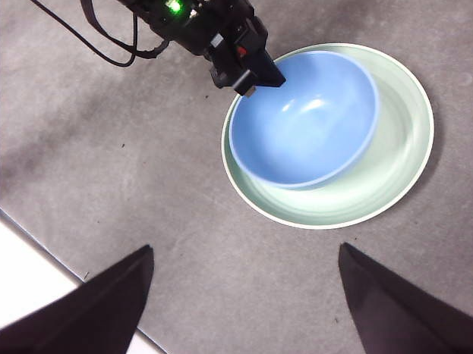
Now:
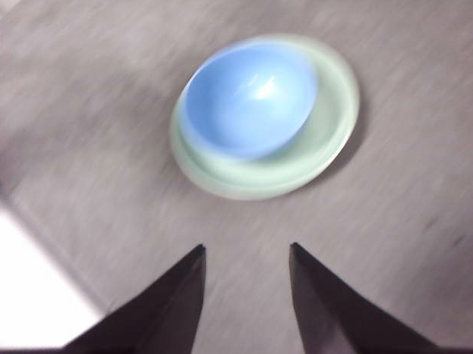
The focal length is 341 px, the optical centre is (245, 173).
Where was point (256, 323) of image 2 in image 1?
[215, 262]
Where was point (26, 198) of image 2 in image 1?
[3, 194]
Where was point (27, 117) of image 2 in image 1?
out of view
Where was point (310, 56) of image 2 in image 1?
hidden
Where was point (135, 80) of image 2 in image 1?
[90, 73]
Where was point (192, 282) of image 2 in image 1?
on the gripper
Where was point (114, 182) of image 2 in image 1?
[80, 166]
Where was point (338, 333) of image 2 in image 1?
on the gripper
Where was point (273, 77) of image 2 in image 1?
hidden
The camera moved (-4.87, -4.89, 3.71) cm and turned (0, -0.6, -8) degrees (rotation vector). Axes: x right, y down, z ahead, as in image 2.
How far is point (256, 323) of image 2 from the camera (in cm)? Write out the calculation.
In image 1: (215, 262)
Lens distortion: small
With the camera's turn undone = (215, 262) rotated by (0, 0.6, 8) degrees = (207, 257)
Parallax in y = 257 − 323 = -66 px
Pixels from centre = 257 − 173 = 84 px
Depth = (focal length × move down − pixels from centre × move ahead) / parallax = (341 × (-4.89) − 84 × 3.71) / (-66) = (-1667.49 − 311.64) / (-66) = -1979.13 / (-66) = 30.0 cm
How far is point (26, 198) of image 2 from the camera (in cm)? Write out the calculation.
In image 1: (3, 194)
Lens distortion: small
With the camera's turn undone = (3, 194) rotated by (0, 0.6, 8) degrees = (8, 160)
Parallax in y = 160 − 198 = -38 px
Pixels from centre = 160 − 173 = -13 px
Depth = (focal length × move down − pixels from centre × move ahead) / parallax = (341 × (-4.89) − (-13) × 3.71) / (-38) = (-1667.49 − (-48.23)) / (-38) = -1619.26 / (-38) = 42.6 cm
